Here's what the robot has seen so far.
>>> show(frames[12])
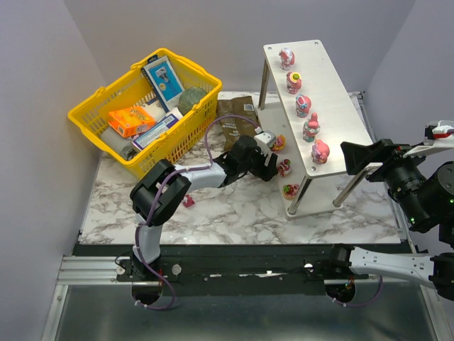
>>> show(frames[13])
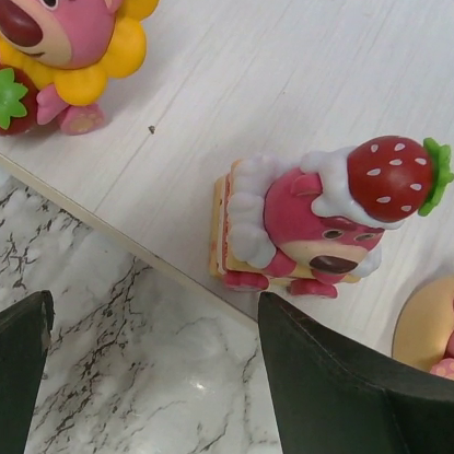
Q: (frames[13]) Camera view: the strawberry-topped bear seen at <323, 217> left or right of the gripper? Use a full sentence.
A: The side of the gripper that the strawberry-topped bear seen at <323, 217> is on is the right.
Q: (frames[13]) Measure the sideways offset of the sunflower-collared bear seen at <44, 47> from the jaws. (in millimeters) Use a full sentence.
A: To be in line with the sunflower-collared bear seen at <44, 47>, the fingertips should slide 27 mm to the left.
